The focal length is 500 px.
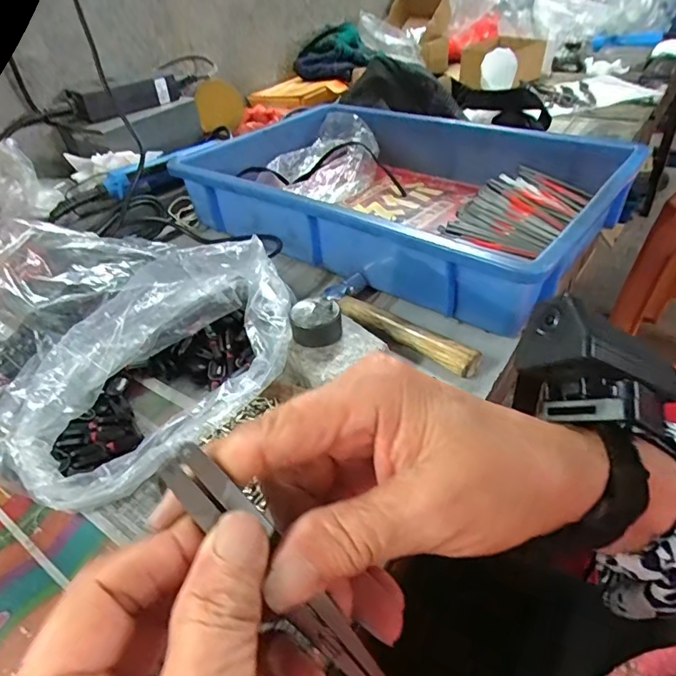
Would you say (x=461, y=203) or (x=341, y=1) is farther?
(x=341, y=1)

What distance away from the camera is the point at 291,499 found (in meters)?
0.167

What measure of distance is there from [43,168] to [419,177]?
1.606 feet

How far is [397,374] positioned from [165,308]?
0.880 feet

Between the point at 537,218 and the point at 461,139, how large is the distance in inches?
7.16

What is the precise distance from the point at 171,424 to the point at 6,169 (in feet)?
1.339

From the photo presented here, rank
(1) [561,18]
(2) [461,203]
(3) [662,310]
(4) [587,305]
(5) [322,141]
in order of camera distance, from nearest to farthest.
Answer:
(2) [461,203], (5) [322,141], (1) [561,18], (3) [662,310], (4) [587,305]

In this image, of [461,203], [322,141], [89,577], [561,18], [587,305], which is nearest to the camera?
[89,577]

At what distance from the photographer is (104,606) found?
12.5 centimetres

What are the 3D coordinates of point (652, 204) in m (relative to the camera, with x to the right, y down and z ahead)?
(1.293, -0.549, 2.056)

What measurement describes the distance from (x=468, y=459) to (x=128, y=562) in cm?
10.0

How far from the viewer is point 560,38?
3.802 ft

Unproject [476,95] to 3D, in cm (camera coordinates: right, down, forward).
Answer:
(23.1, -40.3, 83.0)

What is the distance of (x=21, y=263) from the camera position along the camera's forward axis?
37.7 cm

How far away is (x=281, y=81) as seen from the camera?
3.156 ft

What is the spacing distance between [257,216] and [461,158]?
0.927 feet

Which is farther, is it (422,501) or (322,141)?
(322,141)

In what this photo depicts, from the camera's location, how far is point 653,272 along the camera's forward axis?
1.166m

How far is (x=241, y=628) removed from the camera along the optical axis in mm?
123

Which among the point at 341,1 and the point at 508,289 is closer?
the point at 508,289

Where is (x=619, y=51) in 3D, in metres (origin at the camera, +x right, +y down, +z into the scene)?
(0.647, -0.661, 1.150)

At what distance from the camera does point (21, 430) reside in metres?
0.276

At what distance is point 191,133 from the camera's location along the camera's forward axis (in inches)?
27.69
